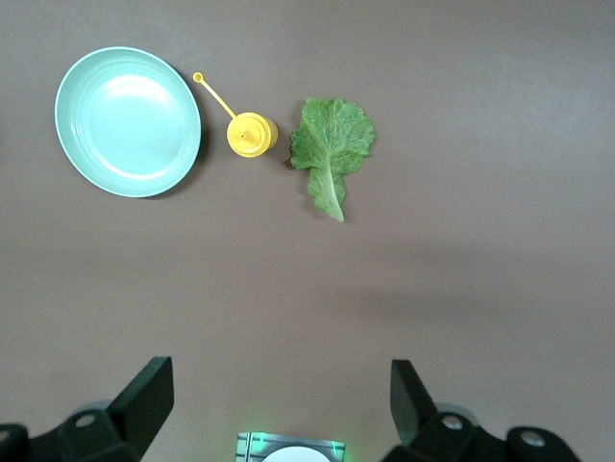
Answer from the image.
Prompt: Which sits closer to the camera, the mint green plate or the yellow squeeze bottle, in this frame?
Response: the yellow squeeze bottle

Prompt: width of the mint green plate?
Response: approximately 19.6 centimetres

Prompt: Please determine how far apart the yellow squeeze bottle at (x=252, y=134) and the green lettuce leaf at (x=331, y=144) are.
Response: approximately 16.0 centimetres

Prompt: Tell me the distance from the camera to the green lettuce leaf.
Response: approximately 52.1 centimetres

